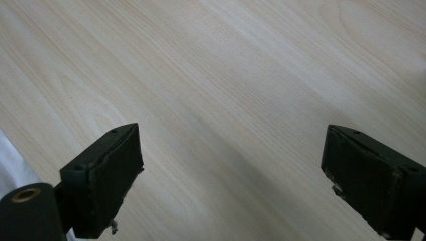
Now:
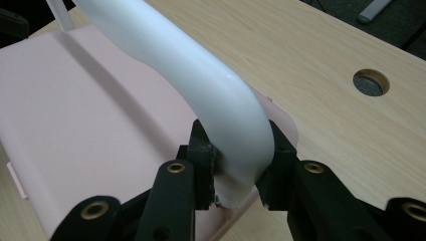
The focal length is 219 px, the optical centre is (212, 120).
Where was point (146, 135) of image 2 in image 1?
out of view
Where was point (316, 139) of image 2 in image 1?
out of view
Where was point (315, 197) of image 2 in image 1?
on the gripper
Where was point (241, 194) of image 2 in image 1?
moved
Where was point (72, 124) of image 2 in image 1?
out of view
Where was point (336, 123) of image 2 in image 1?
out of view
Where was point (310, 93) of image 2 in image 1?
out of view
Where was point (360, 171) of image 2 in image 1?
out of view
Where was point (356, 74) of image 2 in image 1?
out of view
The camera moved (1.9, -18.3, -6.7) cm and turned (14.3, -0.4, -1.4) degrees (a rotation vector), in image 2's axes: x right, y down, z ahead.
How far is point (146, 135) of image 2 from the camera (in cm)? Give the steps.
Match in image 1: out of view, so can't triangulate
Estimated depth ≈ 12.8 cm
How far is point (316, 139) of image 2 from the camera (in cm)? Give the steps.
Match in image 1: out of view, so can't triangulate
Estimated depth ≈ 29.6 cm
